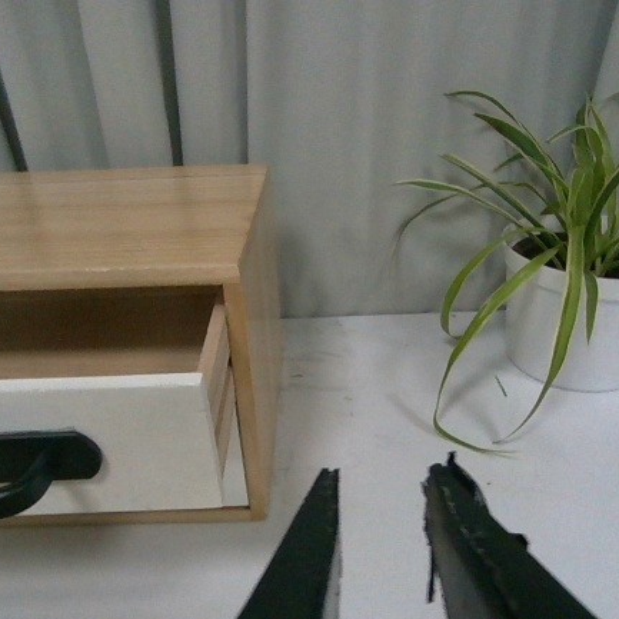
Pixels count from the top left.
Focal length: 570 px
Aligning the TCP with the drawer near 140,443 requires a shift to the left.
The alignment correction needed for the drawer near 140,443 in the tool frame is 8.7 cm left and 10.1 cm down.
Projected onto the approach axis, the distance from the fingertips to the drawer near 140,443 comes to 13.1 cm.
